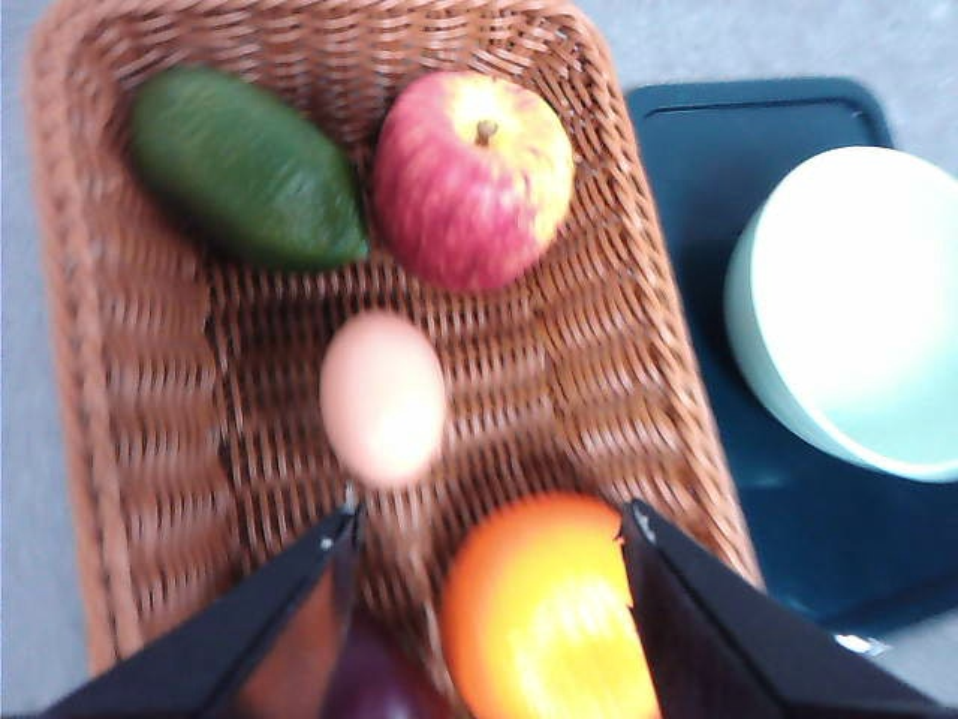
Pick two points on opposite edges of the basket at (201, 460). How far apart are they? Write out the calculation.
Physical span: about 19.8 cm
Edges: (57, 363), (676, 293)
Span in pixels = sqrt((676 - 57)^2 + (363 - 293)^2) = 623 px
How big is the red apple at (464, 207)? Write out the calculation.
Physical span: about 7.4 cm
Edges: (445, 286), (497, 80)
Span in pixels = sqrt((497 - 445)^2 + (286 - 80)^2) = 212 px
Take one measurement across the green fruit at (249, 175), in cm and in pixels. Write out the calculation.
Physical span: about 5.0 cm
Edges: (204, 229), (299, 116)
Span in pixels = sqrt((299 - 204)^2 + (229 - 116)^2) = 148 px
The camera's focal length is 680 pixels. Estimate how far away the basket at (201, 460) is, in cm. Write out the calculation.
Distance from the camera = focal length * physical span / span in pixels = 680 * 19.8 / 623 = 21.6 cm
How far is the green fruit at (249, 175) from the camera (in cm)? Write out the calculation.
Distance from the camera = focal length * physical span / span in pixels = 680 * 5.0 / 148 = 23.0 cm
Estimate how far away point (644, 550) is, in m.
0.109
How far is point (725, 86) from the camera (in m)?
0.349
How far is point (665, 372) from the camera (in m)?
0.243
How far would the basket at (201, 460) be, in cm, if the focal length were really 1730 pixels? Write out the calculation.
Distance from the camera = focal length * physical span / span in pixels = 1730 * 19.8 / 623 = 55.0 cm
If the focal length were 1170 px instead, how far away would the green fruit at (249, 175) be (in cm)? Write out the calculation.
Distance from the camera = focal length * physical span / span in pixels = 1170 * 5.0 / 148 = 39.5 cm
